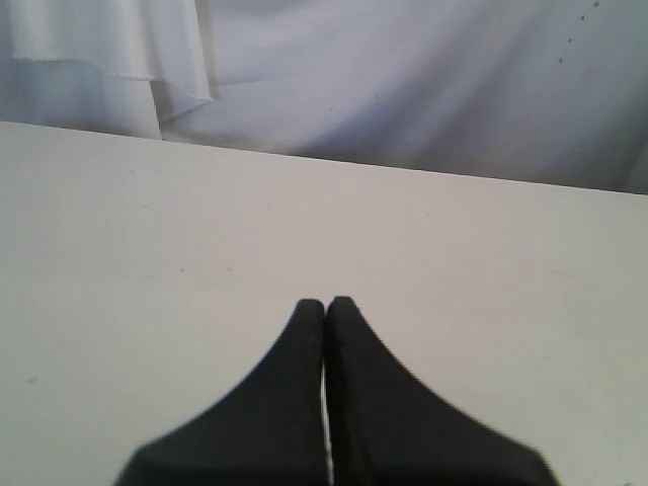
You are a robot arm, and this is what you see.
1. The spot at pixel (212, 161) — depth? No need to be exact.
about 27 inches
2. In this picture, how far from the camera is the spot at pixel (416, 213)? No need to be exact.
about 23 inches
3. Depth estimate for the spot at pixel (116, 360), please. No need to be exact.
about 14 inches
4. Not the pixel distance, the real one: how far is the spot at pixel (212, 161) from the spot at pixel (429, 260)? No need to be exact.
about 13 inches
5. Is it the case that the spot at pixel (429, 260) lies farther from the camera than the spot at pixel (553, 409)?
yep
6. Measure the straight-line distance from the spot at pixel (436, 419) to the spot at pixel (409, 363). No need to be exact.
about 13 inches
